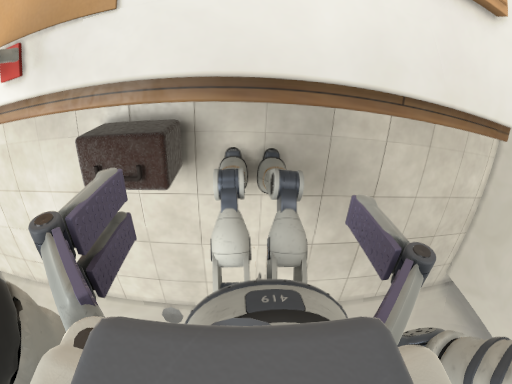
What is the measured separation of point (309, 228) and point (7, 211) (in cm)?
200.5

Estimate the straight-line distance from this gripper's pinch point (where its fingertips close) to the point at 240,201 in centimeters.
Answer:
109.0

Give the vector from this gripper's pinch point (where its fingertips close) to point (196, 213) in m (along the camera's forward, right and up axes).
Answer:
(1.105, -0.285, -0.098)

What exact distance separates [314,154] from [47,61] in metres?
1.050

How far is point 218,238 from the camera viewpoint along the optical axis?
637 mm

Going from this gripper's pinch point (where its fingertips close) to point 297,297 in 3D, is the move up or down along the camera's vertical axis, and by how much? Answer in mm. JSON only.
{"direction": "down", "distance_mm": 162}

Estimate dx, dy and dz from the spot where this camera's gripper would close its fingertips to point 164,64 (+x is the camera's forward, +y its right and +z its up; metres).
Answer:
(0.140, -0.103, 0.164)

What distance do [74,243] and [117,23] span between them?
0.300m

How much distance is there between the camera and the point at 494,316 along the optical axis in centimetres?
103.2

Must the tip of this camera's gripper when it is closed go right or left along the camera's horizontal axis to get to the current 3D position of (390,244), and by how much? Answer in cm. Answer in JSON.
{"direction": "right", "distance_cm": 6.4}

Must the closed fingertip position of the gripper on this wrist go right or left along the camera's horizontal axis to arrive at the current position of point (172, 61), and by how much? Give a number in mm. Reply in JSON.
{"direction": "left", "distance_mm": 93}

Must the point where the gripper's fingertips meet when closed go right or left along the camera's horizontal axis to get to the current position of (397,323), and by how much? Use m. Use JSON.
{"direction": "right", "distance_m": 0.051}

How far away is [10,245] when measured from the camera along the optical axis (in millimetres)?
1296

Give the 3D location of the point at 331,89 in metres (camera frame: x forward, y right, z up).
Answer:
(0.344, 0.111, 0.151)

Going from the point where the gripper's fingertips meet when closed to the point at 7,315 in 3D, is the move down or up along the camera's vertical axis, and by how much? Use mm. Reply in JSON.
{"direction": "down", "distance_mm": 44}

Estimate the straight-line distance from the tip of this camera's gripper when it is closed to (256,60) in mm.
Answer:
221

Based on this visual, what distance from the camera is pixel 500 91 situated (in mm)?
291

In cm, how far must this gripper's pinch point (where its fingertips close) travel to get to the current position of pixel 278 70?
22.1

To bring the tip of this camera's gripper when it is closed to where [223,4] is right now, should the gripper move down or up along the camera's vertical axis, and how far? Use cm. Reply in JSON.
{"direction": "up", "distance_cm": 23.0}

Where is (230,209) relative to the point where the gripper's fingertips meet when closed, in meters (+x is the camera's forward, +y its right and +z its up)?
(0.554, -0.060, -0.039)
